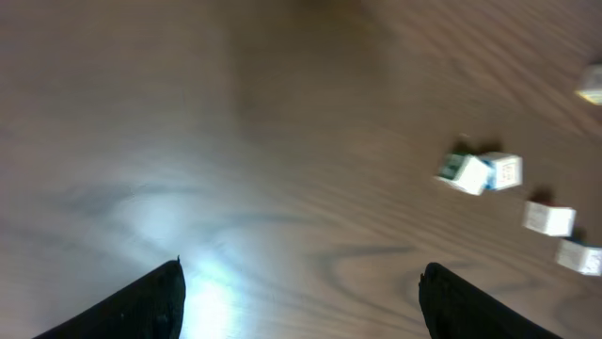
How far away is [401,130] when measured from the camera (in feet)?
0.974

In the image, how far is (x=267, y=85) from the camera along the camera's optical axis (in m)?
0.261

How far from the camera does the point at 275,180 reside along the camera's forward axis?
275 mm

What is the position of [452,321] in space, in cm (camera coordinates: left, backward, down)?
(-3.8, -7.6, 3.8)

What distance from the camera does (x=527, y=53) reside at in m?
0.318

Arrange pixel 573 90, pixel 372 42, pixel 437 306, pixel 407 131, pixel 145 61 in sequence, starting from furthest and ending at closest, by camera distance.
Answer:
1. pixel 573 90
2. pixel 407 131
3. pixel 372 42
4. pixel 145 61
5. pixel 437 306

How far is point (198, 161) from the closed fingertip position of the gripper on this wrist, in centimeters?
18.8

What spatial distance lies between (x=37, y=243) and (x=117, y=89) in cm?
13.6

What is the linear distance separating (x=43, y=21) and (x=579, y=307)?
25.36 inches

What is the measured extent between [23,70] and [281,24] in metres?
0.194

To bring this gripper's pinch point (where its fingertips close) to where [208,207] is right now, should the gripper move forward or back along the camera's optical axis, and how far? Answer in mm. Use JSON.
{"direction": "forward", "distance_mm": 169}

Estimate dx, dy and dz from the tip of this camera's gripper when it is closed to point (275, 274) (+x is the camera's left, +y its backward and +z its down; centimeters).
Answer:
(2.6, -19.4, 6.5)

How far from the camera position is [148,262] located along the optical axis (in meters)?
0.260

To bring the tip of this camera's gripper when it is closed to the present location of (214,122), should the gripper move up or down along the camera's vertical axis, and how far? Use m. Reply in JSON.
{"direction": "up", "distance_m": 0.073}

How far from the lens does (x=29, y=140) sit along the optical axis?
0.226 m

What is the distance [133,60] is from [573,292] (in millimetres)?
559

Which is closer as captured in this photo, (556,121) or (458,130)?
(458,130)

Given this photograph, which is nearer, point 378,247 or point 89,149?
point 89,149

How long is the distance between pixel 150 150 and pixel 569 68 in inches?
17.21

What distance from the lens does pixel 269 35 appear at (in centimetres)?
25.5

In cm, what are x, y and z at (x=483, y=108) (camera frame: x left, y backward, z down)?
(-18.8, -31.6, -6.4)

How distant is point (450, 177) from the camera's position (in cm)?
29.8

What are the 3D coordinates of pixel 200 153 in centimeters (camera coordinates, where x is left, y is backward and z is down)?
(8.6, -25.6, -1.4)

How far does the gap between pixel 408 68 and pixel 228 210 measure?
0.213m

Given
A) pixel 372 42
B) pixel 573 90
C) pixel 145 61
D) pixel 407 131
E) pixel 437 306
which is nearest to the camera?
pixel 437 306

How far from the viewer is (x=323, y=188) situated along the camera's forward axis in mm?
287

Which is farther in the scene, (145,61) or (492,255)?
(492,255)
